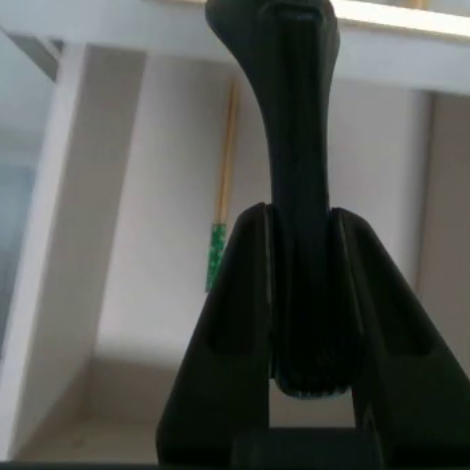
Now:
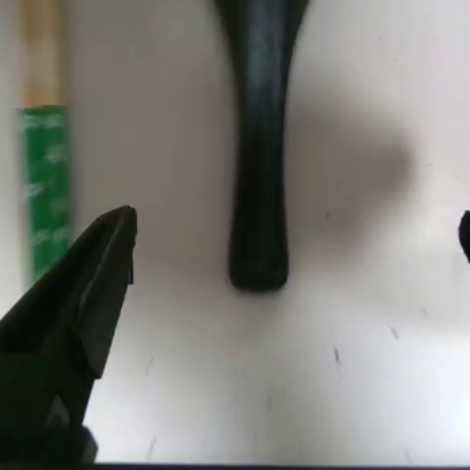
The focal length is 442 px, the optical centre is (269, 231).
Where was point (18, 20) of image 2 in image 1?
[209, 194]
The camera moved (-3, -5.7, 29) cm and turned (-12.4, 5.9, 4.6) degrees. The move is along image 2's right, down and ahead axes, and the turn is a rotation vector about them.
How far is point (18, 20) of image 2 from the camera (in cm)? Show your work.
In image 1: (209, 194)
Lens distortion: small
Corrected for the turn = (209, 194) rotated by (12.4, -5.9, -4.6) degrees = (151, 100)
Shift in x = 151 - 18 = 133 px
Pixels from centre = 151 - 269 = -118 px
Depth = (focal length × move right - pixels from centre × move ahead) / shift = (442 × (-3) - (-118) × 29) / 133 = (-1326 - (-3422)) / 133 = 2096 / 133 = 15.8 cm
